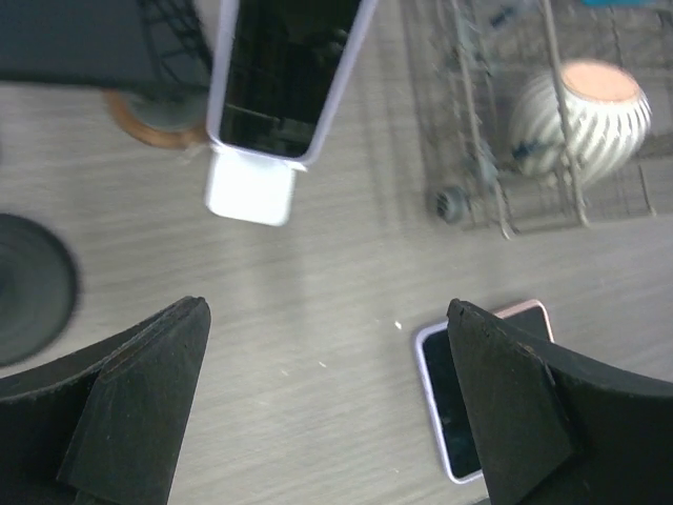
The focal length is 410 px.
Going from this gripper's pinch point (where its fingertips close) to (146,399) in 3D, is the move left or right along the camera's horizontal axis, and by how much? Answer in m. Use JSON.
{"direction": "left", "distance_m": 0.043}

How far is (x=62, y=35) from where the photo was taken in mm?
204

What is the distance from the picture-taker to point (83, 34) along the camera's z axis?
0.21 meters

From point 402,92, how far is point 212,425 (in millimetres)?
348

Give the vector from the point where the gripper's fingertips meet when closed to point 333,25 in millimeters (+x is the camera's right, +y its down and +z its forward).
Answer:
(1, -148, 83)

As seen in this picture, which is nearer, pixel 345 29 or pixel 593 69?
pixel 345 29

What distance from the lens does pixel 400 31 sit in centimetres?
40.4

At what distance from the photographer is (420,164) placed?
404 mm

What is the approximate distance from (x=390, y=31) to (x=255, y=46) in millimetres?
215

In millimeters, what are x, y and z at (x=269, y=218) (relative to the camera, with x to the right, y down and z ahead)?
(-58, -31, 352)

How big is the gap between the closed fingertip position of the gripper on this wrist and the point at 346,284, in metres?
0.23

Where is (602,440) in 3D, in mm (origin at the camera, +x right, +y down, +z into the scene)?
(42, 29, 65)

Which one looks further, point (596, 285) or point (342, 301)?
point (596, 285)

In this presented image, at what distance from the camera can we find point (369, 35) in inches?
15.55

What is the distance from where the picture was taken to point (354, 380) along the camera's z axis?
0.37 meters

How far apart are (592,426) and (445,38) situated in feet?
1.44

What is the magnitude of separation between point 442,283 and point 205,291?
22.1cm

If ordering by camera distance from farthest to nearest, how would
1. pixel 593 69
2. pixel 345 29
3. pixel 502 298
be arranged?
pixel 502 298 > pixel 593 69 > pixel 345 29

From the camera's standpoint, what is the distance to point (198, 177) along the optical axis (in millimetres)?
344

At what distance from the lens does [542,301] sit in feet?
1.44

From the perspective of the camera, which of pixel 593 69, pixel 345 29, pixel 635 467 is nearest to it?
pixel 635 467

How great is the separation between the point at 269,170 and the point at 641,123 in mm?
292

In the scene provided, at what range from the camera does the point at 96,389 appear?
0.254ft

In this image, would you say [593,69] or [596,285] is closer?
[593,69]

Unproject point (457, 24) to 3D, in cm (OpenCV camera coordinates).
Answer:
(9.5, -18.2, 32.4)

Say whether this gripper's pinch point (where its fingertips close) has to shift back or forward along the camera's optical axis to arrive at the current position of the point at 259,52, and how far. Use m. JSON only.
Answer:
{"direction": "forward", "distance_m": 0.092}

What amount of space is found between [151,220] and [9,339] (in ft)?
0.42
